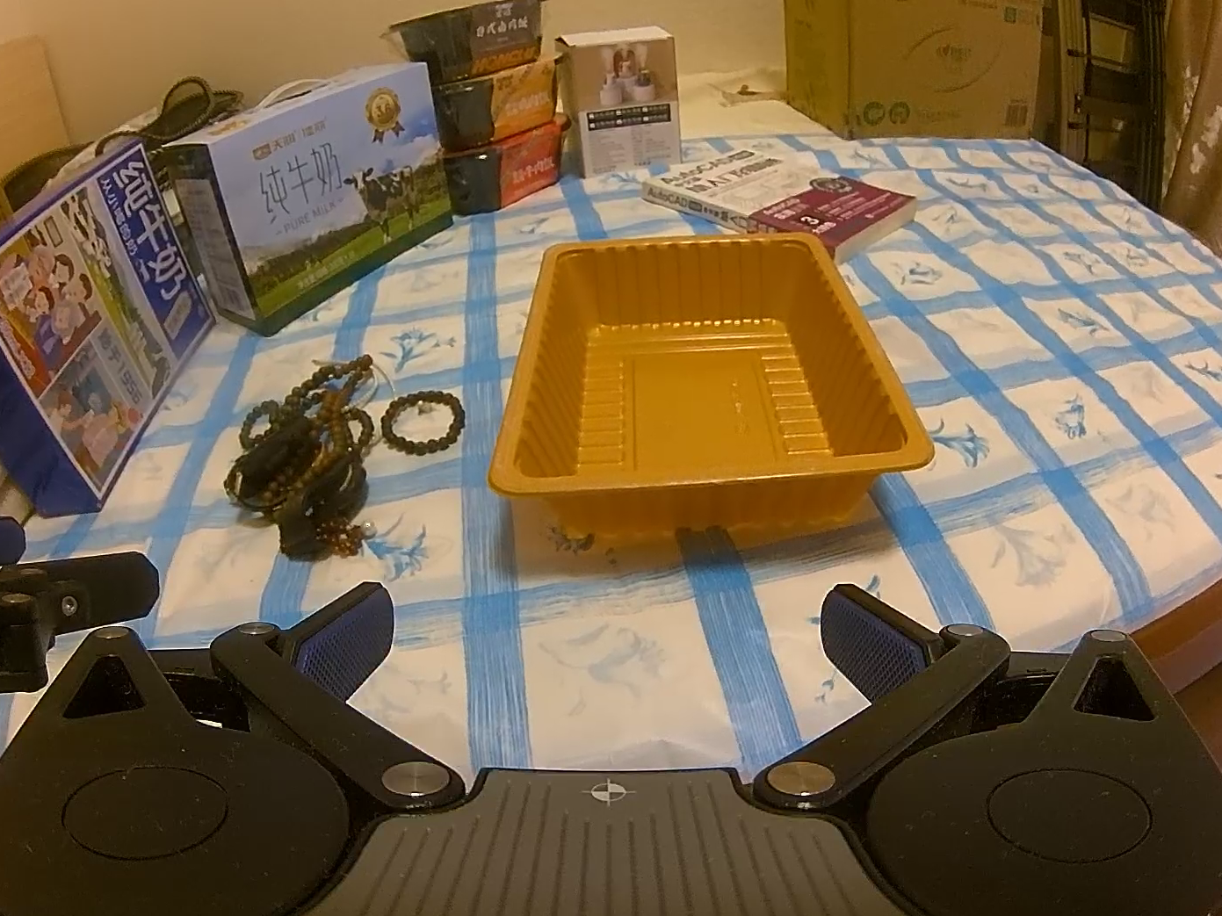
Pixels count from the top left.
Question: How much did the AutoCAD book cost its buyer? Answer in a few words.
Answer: Can't tell from the photo.

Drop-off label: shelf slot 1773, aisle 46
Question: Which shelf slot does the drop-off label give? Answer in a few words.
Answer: Slot 1773

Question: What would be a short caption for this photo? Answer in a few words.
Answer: Gripper facing a cluttered checked tablecloth

Question: How wide does the orange plastic tray at (521, 475) measure? No need to be exact.
Answer: about 21 cm

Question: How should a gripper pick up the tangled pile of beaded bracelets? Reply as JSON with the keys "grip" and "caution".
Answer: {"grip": "close gently around the middle of the pile and lift slowly", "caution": "avoid pulling on a single strand, which could snap and scatter the beads"}

Question: Estimate the camera's range to the book at (785, 201). No need to be exact.
Answer: about 64 cm

